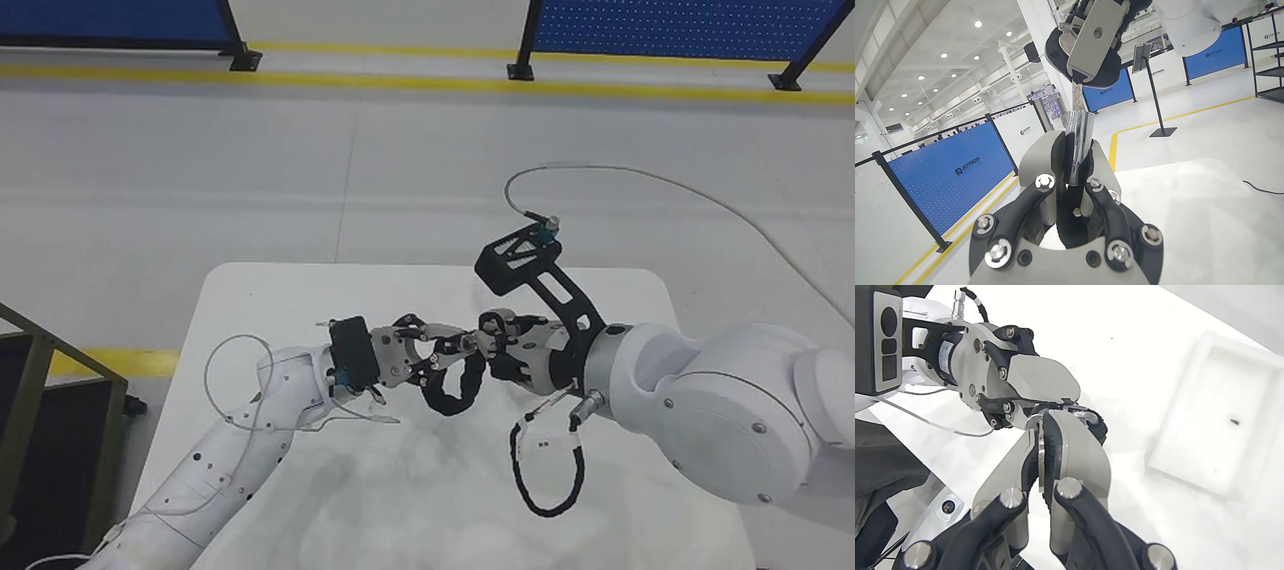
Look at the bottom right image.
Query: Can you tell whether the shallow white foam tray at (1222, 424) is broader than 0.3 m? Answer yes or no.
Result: no
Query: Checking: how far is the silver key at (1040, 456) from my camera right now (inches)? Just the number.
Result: 4
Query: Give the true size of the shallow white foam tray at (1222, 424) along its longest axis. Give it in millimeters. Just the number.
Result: 260
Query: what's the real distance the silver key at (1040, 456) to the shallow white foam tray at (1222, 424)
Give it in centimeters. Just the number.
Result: 44
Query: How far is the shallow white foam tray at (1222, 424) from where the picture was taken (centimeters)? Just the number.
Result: 42
